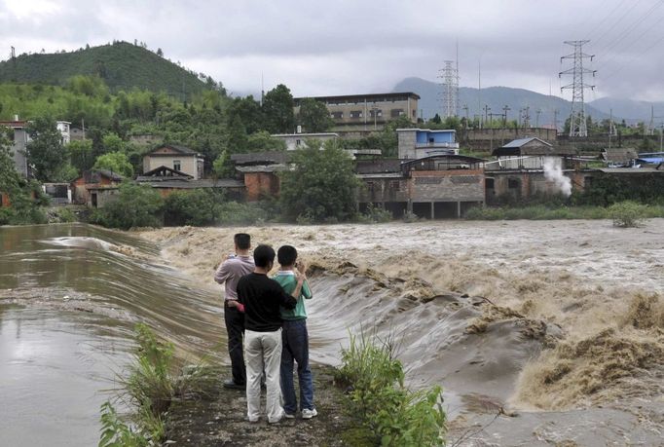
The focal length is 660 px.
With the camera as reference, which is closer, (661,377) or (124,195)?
(661,377)

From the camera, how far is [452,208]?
55.1m

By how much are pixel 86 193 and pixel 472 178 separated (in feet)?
114

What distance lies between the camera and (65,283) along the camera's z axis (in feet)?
49.4

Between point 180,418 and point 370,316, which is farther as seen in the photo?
point 370,316

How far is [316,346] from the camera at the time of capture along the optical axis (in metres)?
12.0

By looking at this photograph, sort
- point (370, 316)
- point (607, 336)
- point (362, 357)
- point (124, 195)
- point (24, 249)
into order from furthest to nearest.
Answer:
1. point (124, 195)
2. point (24, 249)
3. point (370, 316)
4. point (607, 336)
5. point (362, 357)

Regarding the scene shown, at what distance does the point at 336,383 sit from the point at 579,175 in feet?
168

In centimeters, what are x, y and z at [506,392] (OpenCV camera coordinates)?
(218, 211, 828)

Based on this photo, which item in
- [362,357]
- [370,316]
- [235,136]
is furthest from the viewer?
[235,136]

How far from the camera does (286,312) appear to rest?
6.23 metres

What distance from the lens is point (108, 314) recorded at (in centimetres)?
1157

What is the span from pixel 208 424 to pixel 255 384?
0.60 m

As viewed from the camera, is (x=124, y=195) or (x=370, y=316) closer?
(x=370, y=316)

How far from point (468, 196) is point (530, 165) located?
11389 millimetres

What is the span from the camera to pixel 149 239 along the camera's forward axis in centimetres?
4219

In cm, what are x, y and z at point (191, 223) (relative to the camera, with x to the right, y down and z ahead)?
(-1138, 0, 5372)

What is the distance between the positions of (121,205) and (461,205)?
27.1 meters

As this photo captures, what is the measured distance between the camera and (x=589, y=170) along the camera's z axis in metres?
53.9

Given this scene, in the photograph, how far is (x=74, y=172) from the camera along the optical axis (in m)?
74.6

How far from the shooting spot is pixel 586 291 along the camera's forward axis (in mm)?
15555

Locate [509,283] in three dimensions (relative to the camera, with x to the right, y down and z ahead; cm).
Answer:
(464, 158, 1734)

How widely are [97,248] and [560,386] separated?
21.2 meters
